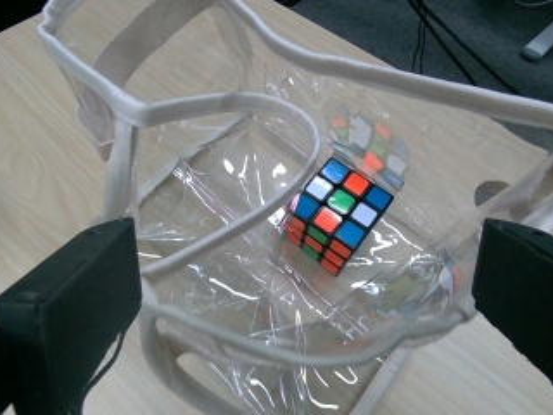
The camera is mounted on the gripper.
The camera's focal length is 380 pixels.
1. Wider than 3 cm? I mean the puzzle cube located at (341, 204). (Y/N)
Y
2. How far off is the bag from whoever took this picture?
38.2 cm from the camera.
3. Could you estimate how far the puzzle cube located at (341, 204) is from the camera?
It's about 26.9 cm away.
